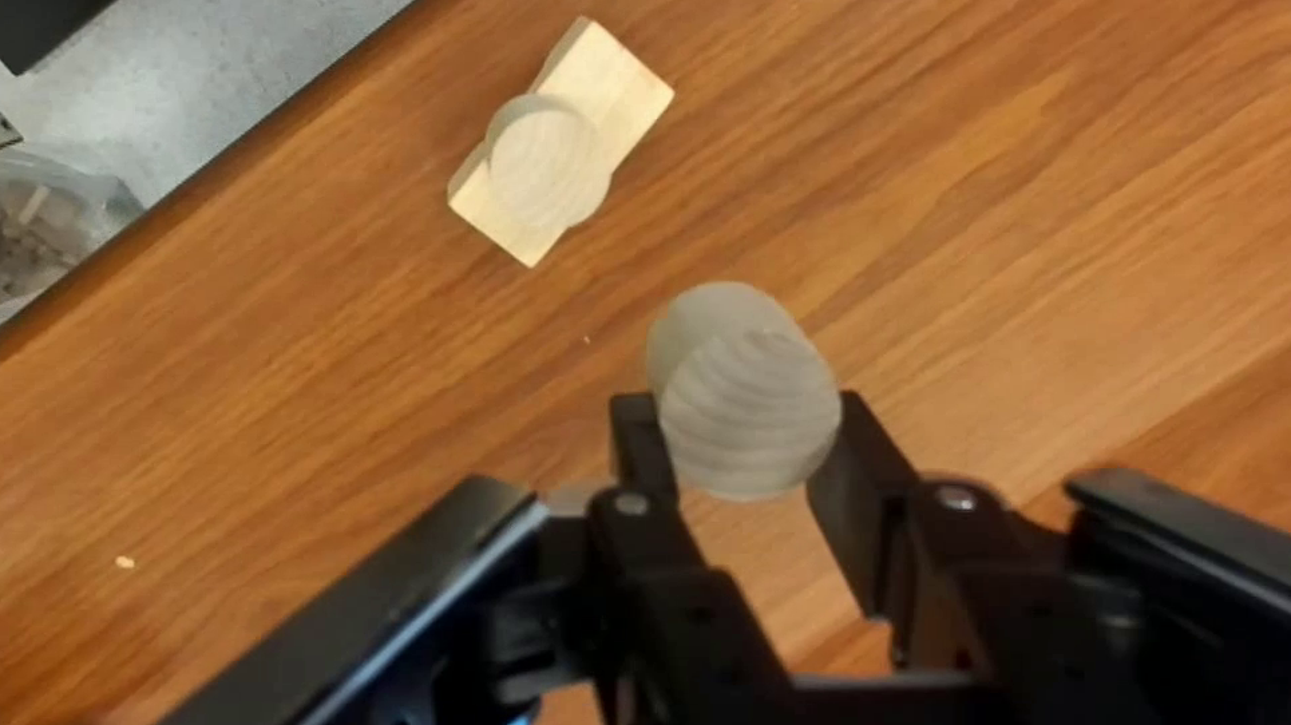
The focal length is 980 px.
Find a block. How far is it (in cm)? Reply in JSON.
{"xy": [525, 191], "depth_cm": 22.9}
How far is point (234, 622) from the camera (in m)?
0.332
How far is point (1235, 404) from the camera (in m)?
0.342
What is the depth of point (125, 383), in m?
0.296
